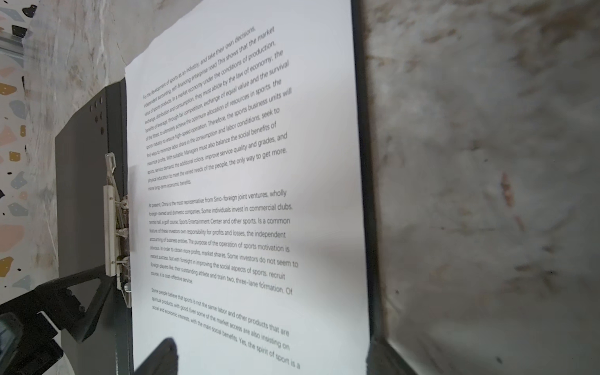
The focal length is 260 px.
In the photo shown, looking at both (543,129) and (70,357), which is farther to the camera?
(70,357)

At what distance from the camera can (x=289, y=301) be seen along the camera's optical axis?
126 mm

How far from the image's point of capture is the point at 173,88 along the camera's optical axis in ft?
0.610

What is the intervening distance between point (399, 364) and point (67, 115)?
0.473 metres

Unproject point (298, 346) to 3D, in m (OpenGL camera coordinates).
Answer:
(-0.002, -0.071, -0.123)

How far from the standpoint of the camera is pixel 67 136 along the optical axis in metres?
0.329

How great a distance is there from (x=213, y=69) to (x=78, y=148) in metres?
0.261

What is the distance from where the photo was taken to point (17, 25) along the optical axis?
52.2 cm

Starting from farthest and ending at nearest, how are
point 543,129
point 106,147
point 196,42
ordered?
point 106,147 > point 196,42 > point 543,129

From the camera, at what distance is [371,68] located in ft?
0.357

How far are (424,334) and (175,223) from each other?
0.162 metres

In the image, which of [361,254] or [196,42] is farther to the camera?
[196,42]

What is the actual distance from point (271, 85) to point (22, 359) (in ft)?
0.961

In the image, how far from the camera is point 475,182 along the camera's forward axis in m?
0.090

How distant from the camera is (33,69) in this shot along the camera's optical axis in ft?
1.565

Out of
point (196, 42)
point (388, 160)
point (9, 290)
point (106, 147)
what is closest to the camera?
point (388, 160)

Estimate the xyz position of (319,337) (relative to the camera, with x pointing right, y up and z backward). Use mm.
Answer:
(8, -63, -117)

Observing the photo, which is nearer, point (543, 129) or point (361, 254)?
point (543, 129)

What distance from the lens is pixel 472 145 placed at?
9.1 centimetres

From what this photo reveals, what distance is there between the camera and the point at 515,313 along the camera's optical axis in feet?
0.274

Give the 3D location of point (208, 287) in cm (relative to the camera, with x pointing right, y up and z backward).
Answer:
(-5.9, -6.0, -16.1)

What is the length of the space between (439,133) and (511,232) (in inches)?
1.40

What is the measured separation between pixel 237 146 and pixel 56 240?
42.3 centimetres
